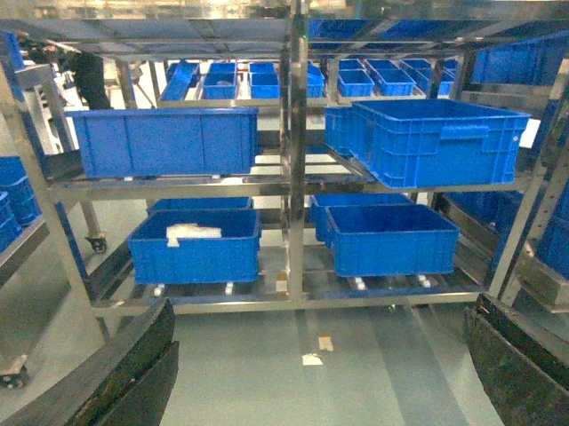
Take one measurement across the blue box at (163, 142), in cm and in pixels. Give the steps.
Real size ≈ 45.8 cm
Edges: (79, 144), (256, 140)
Apparent size = √((256 - 79)² + (144 - 140)²) = 177 px
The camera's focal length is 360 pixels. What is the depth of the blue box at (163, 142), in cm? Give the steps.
Depth = focal length × real size / apparent size = 360 × 45.8 / 177 = 93.2 cm
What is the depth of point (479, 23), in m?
0.88
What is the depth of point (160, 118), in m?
0.91
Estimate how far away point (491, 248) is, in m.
1.39
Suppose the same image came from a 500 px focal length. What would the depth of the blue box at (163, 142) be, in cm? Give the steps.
Depth = focal length × real size / apparent size = 500 × 45.8 / 177 = 129.4 cm
